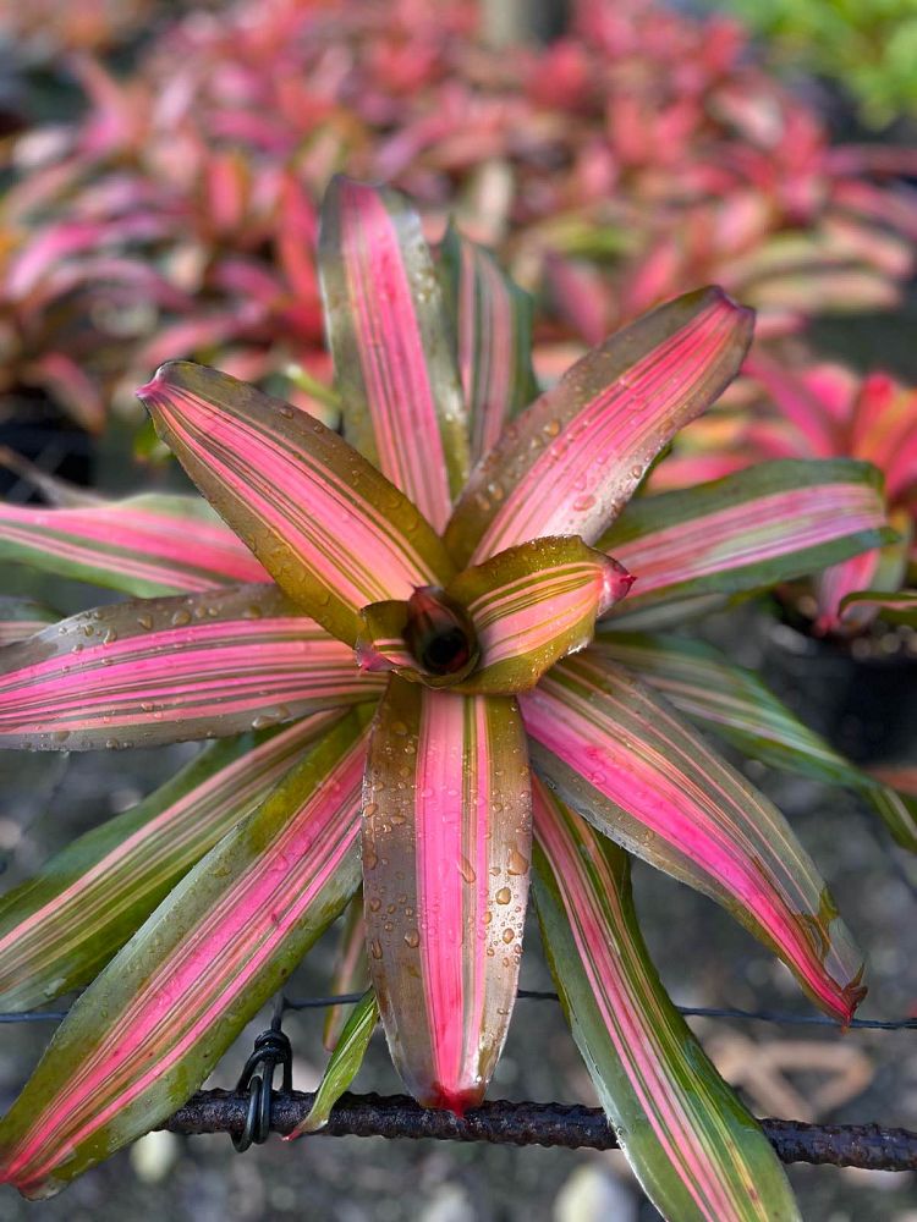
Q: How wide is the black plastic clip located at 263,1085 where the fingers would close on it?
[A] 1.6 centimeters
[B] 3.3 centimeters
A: [A]
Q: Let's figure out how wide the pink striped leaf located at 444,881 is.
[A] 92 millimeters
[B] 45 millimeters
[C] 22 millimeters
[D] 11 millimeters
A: [B]
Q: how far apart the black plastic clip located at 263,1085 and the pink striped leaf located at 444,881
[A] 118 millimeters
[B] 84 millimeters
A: [B]
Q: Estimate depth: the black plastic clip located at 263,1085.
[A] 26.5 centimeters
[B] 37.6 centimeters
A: [B]
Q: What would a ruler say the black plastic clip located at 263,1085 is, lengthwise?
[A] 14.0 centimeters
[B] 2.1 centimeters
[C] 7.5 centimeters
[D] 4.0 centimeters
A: [D]
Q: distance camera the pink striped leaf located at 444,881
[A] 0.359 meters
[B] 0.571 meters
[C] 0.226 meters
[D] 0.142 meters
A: [A]
